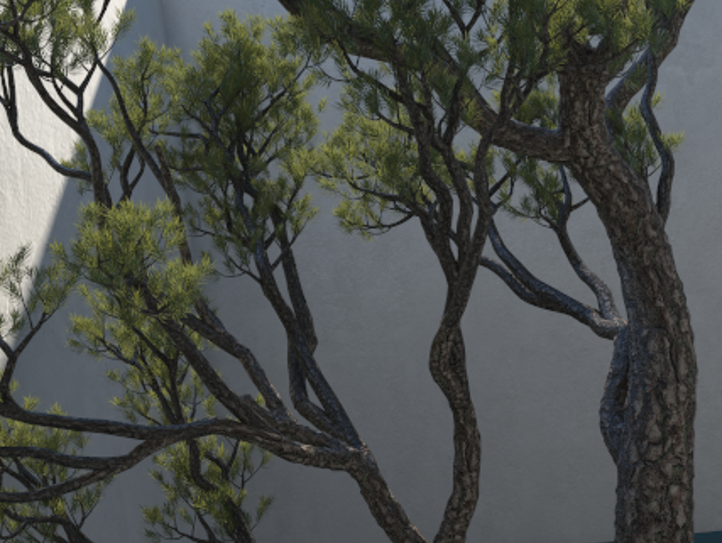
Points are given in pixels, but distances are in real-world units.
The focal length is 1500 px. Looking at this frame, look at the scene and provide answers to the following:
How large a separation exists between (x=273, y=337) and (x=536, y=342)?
1080mm

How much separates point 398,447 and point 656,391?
314 centimetres

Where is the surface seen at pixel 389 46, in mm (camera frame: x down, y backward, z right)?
(-384, -2551, 49)

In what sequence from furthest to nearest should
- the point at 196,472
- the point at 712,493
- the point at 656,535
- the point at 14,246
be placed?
1. the point at 712,493
2. the point at 14,246
3. the point at 196,472
4. the point at 656,535

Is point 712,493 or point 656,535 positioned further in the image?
point 712,493

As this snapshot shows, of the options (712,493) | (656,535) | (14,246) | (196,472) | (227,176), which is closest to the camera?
(656,535)

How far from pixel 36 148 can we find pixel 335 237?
2.88 meters

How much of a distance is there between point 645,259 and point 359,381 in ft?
10.2

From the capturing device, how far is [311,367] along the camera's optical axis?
337 centimetres

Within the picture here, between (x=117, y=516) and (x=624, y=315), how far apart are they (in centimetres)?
222

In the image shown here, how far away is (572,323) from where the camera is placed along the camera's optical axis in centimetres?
598

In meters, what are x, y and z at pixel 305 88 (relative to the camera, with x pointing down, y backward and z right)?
(-0.47, -3.88, -0.15)

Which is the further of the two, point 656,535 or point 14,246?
point 14,246

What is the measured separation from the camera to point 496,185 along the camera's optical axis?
385 cm

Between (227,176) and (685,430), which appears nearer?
(685,430)

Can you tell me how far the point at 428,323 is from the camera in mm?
6068

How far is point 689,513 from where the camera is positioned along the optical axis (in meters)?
2.98

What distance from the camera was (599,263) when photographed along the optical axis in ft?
19.6

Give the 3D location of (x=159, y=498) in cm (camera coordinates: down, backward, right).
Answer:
(81, -534, -72)

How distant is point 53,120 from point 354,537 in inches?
89.9

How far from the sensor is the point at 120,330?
11.3 feet

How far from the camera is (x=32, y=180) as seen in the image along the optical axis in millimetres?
4497

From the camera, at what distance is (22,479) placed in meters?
3.32
